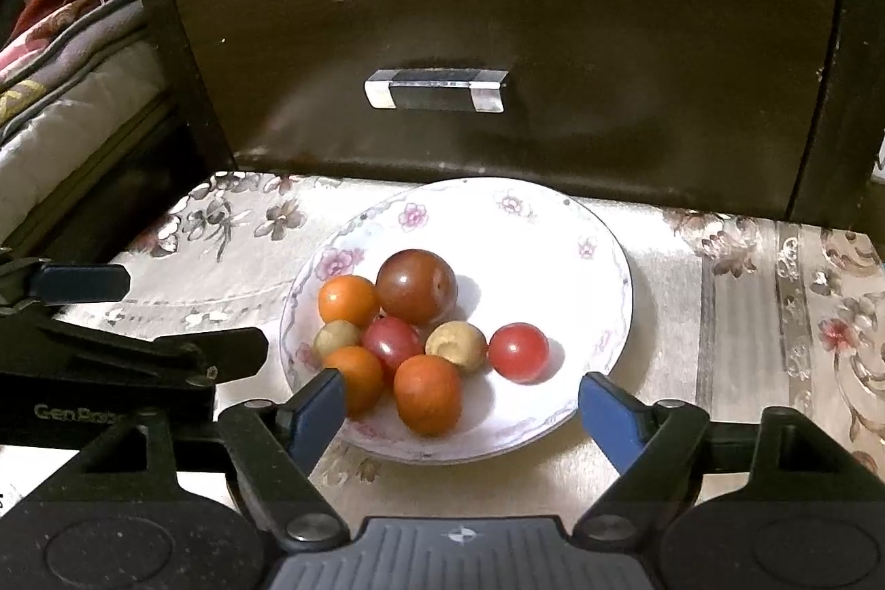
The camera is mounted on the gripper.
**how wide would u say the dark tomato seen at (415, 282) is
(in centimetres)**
4.3 cm.

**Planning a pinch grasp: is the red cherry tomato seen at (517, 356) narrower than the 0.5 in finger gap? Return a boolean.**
False

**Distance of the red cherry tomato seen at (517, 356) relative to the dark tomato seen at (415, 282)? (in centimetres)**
6.2 cm.

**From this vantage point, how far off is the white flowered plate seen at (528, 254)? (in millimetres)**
288 mm.

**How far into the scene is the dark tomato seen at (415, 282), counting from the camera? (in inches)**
9.7 in.

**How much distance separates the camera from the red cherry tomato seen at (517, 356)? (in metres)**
0.224 m.

